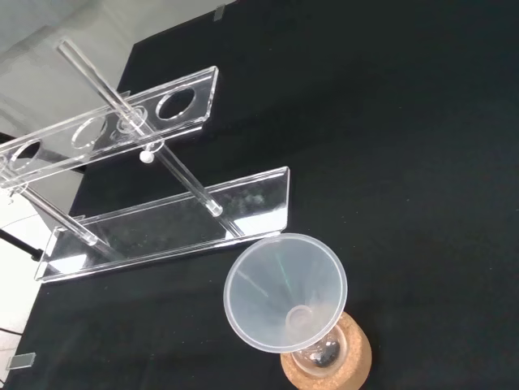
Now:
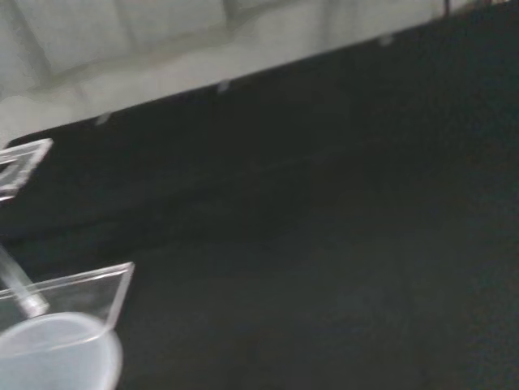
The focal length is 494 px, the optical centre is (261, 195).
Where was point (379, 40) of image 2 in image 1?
out of view
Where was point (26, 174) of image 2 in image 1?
[210, 106]
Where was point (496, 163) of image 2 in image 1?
out of view
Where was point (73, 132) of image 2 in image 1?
[194, 30]
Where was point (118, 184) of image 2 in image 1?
[255, 84]
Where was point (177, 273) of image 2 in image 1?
[335, 173]
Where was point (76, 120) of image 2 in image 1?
[193, 16]
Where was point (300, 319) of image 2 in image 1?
[469, 215]
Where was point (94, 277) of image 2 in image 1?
[257, 179]
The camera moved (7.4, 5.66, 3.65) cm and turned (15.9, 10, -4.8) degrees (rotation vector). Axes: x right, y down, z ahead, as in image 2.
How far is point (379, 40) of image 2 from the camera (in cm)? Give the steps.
Match in image 1: out of view, so can't triangulate
Depth by eye ≈ 89.1 cm
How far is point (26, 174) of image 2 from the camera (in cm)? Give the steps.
Match in image 1: (210, 106)
Lens distortion: small
With the camera's turn undone = (210, 106) rotated by (-15.9, -10, 4.8) degrees = (123, 236)
Disparity in x = 123 − 26 = 97 px
Pixels from centre = 123 − 261 = -138 px
Depth = (focal length × move right − pixels from centre × move ahead) ÷ disparity = (494 × 7.4 − (-138) × 3.65) ÷ 97 = (3655.6 − (-503.7)) ÷ 97 = 4159.3 ÷ 97 = 42.9 cm
